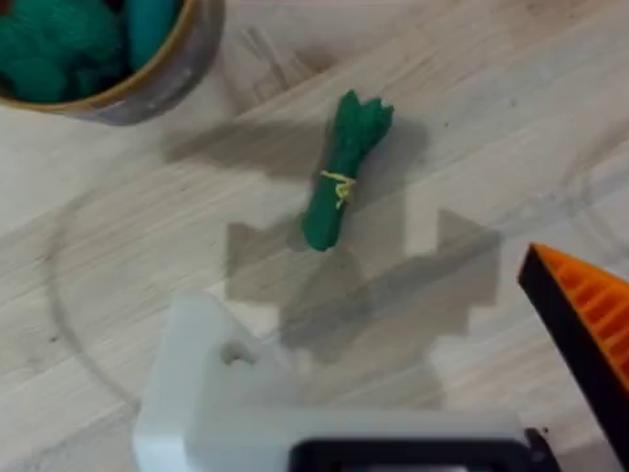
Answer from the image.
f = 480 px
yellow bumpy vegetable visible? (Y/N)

N

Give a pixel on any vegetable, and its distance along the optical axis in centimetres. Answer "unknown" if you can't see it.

<343, 168>, 29.5 centimeters

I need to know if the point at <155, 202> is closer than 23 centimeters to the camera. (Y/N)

N

